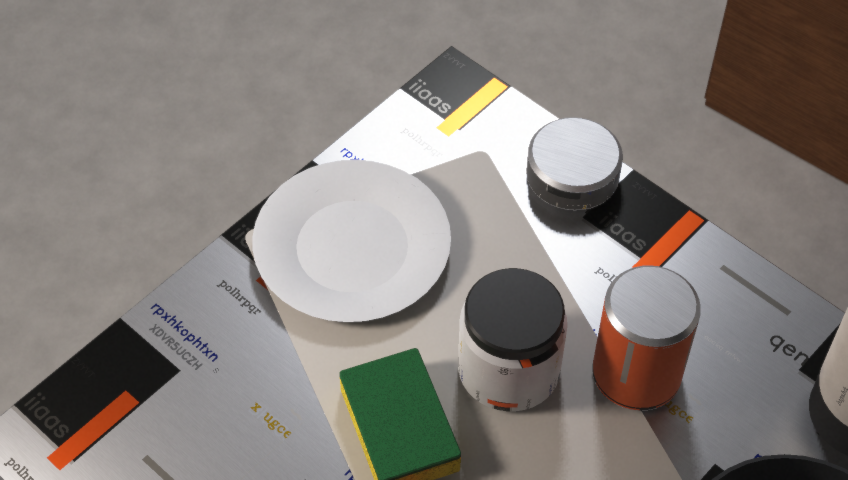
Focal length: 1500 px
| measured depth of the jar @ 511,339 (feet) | 3.8 |
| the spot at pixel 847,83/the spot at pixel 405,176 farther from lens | spot at pixel 847,83 |
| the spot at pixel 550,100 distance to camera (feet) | 8.5 |
